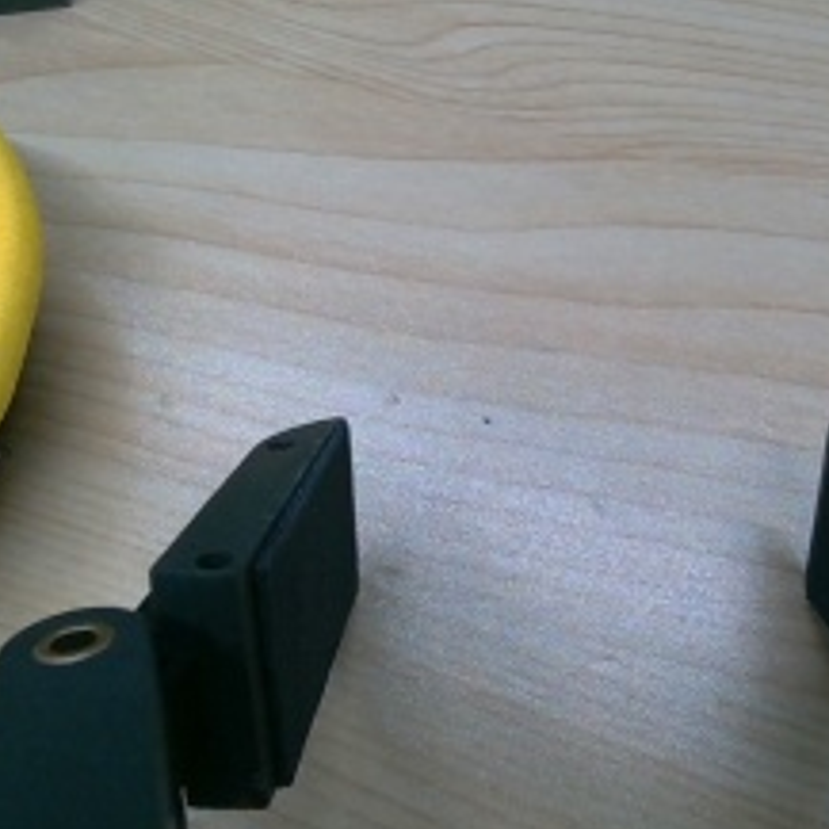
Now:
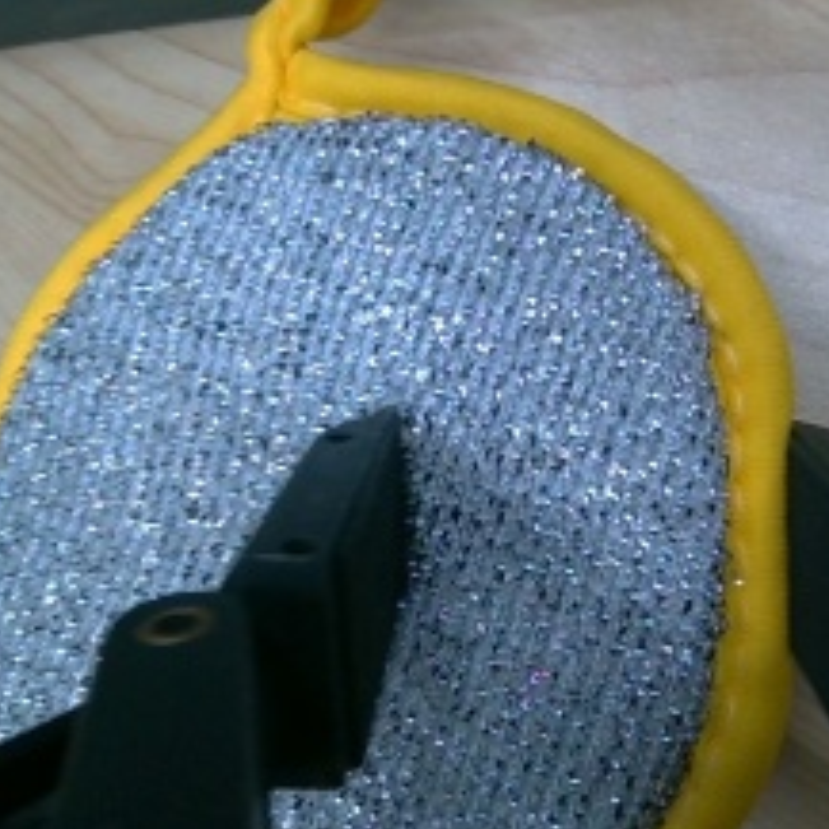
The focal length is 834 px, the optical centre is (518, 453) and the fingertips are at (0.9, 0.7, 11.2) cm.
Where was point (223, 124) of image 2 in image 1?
out of view
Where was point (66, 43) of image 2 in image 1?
out of view
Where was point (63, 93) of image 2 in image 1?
out of view
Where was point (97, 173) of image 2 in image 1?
out of view
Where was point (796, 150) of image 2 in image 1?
[103, 111]
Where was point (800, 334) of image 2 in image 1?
[94, 219]
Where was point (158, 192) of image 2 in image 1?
out of view
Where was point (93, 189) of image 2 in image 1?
out of view
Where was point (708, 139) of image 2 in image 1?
[32, 110]
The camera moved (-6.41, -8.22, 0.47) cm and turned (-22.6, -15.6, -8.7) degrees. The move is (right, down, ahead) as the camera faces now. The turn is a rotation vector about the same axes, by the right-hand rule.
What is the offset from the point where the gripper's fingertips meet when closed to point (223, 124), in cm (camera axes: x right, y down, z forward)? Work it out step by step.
Match in image 1: out of view, so can't triangulate
Depth by eye ≈ 11.8 cm
Right of the camera = (x − centre x) × depth ÷ focal length = (223 − 518) × 11.8 ÷ 834 = -4.2 cm
Down from the camera = (y − centre y) × depth ÷ focal length = (124 − 453) × 11.8 ÷ 834 = -4.7 cm
From the fingertips = (right, down, depth) − fingertips = (-4.2, -4.7, 11.8) − (0.9, 0.7, 11.2) = (-5.1, -5.4, 0.6) cm
Would closing now pinch that exact spot? no
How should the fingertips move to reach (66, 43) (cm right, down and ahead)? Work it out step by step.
Match in image 1: out of view, so can't triangulate
Depth by eye ≈ 15.5 cm
Right of the camera = (x − centre x) × depth ÷ focal length = (66 − 518) × 15.5 ÷ 834 = -8.4 cm
Down from the camera = (y − centre y) × depth ÷ focal length = (43 − 453) × 15.5 ÷ 834 = -7.6 cm
From the fingertips = (right, down, depth) − fingertips = (-8.4, -7.6, 15.5) − (0.9, 0.7, 11.2) = (-9.3, -8.3, 4.3) cm
Would closing now pinch that exact spot? no
